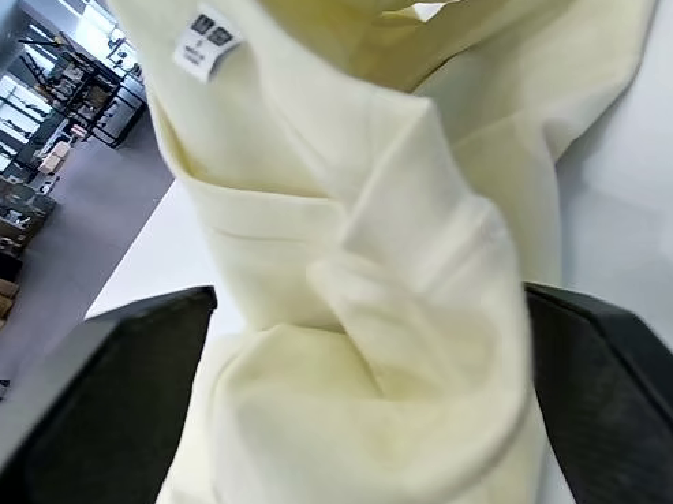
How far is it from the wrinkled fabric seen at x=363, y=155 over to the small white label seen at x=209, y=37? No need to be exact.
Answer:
roughly 0.05 m
